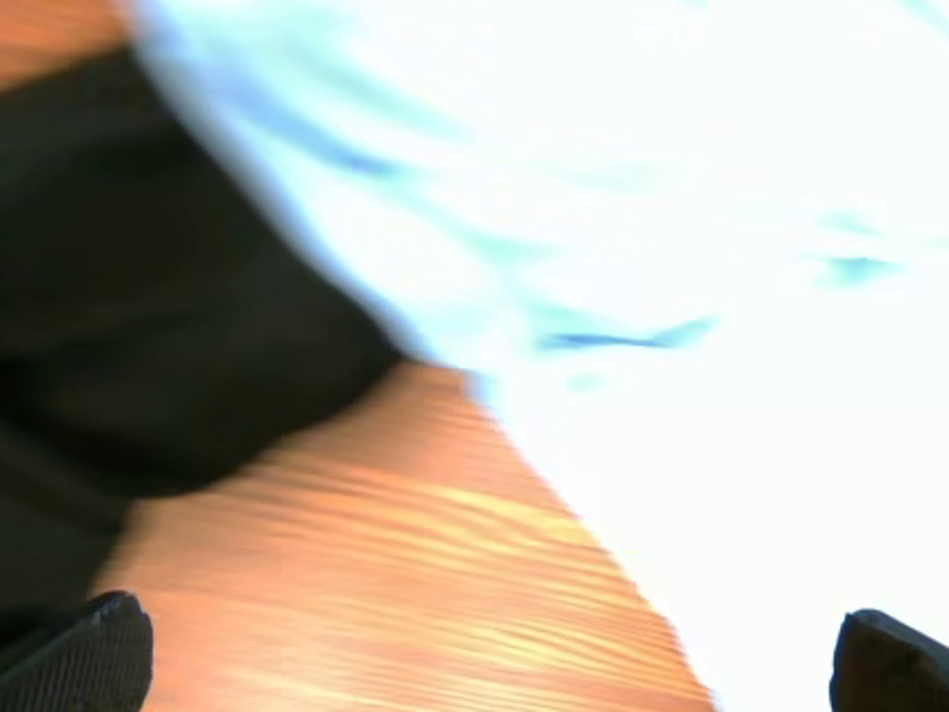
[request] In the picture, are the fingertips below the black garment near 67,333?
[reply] yes
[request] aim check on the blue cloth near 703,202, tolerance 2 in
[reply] no
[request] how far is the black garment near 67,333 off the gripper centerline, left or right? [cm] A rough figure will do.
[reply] 14 cm left
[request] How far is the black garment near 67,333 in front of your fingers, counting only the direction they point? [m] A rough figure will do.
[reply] 0.14 m
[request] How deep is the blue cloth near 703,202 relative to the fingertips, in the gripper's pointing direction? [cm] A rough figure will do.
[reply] 21 cm
